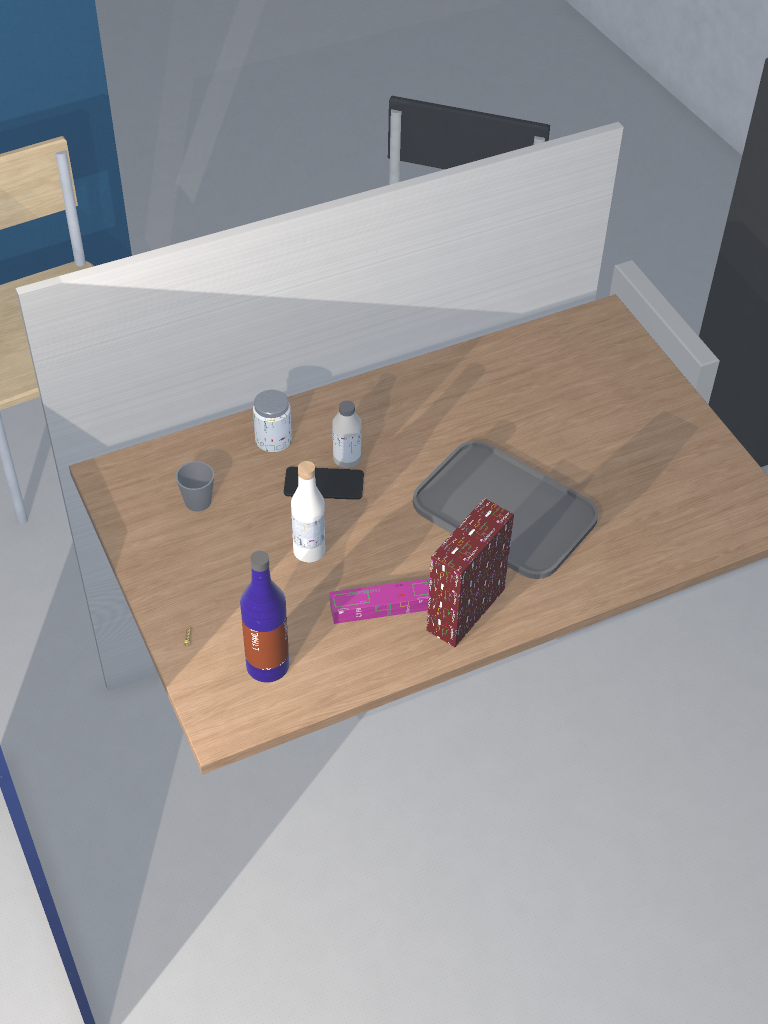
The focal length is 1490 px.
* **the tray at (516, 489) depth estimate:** 9.5ft
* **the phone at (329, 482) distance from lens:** 9.5ft
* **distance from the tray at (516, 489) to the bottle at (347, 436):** 1.1ft
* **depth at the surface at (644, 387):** 10.1ft
